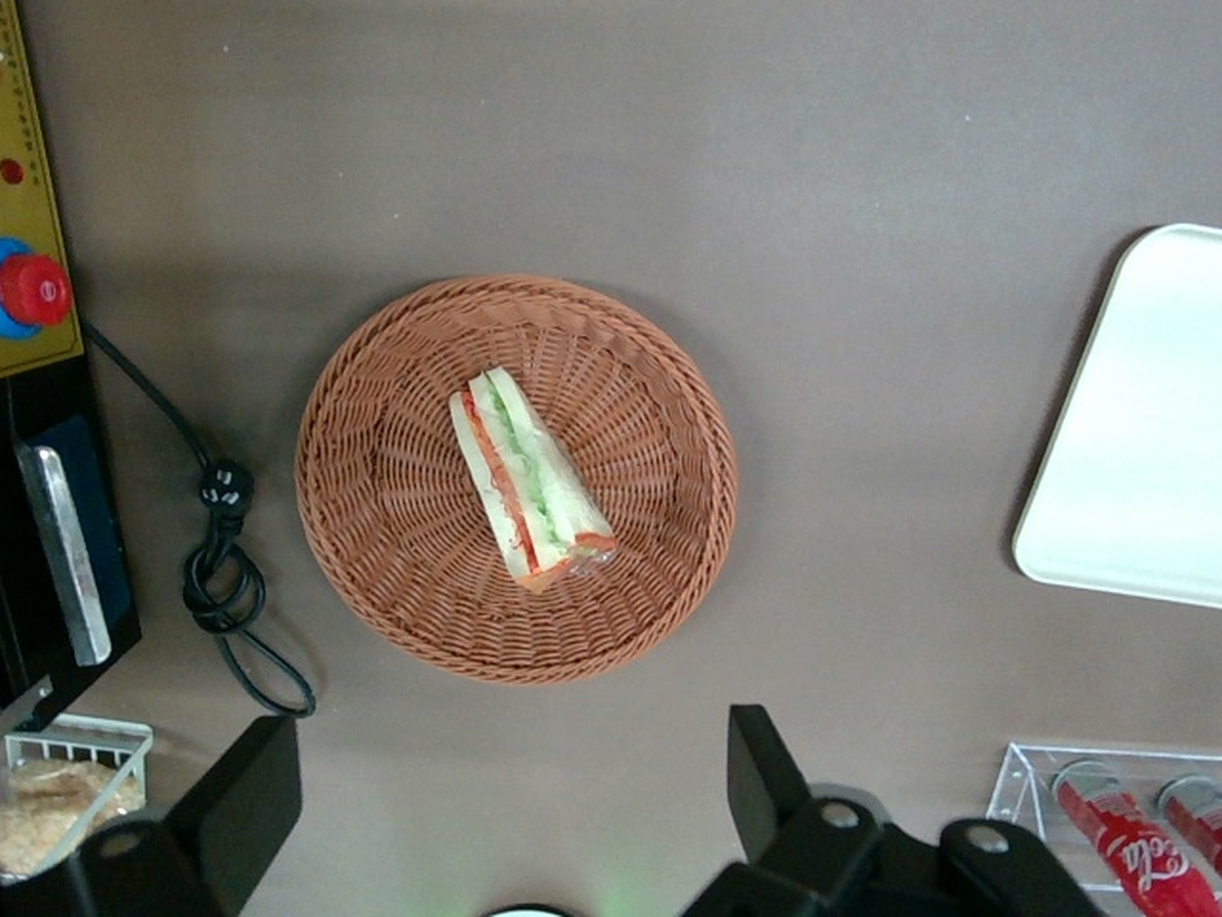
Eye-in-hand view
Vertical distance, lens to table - 51 centimeters
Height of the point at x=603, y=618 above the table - 3 centimeters
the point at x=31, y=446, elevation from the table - 9 centimeters
